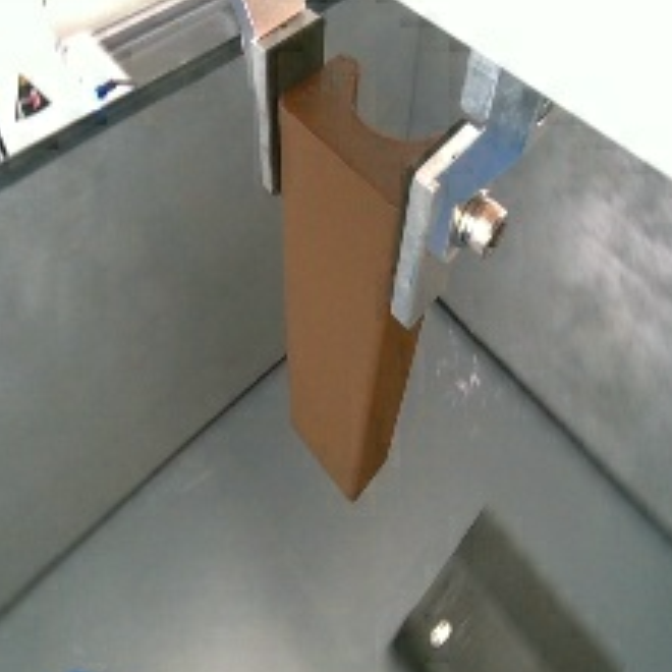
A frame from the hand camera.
In this image, the depth of the point at 300,545 is roughly 40.0 centimetres.
From the look of it, the point at 529,377 is 46.7 centimetres from the camera.
The point at 114,313 has a depth from the camera of 38.7 centimetres.
Of the point at 279,670 and the point at 190,493, the one nearer the lens is the point at 279,670.
Given the point at 554,420 and the point at 474,160, the farther one from the lens is the point at 554,420.
The estimated distance from the point at 529,377 to the point at 190,493 is 32.6 centimetres.
